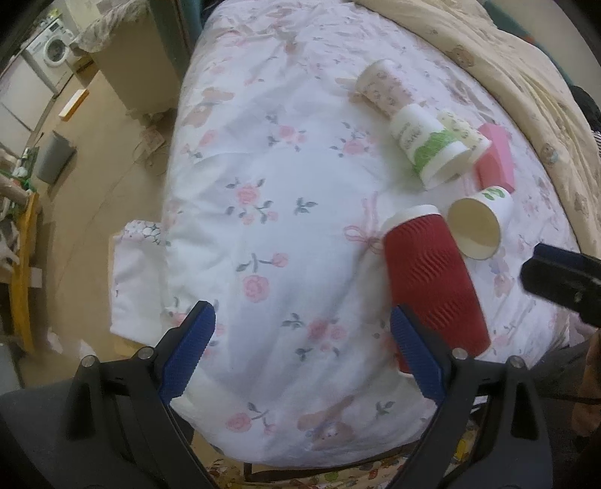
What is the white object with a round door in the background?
A washing machine

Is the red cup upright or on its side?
On its side

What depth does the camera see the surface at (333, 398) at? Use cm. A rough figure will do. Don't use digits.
sixteen centimetres

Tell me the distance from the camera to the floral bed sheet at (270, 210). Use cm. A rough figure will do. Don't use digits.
twenty centimetres

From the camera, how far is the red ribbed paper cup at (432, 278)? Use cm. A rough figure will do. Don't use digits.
fifteen centimetres

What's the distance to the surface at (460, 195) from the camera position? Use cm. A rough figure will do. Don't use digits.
twenty-four centimetres

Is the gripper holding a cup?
No, the gripper's jaws are open and not holding a cup.

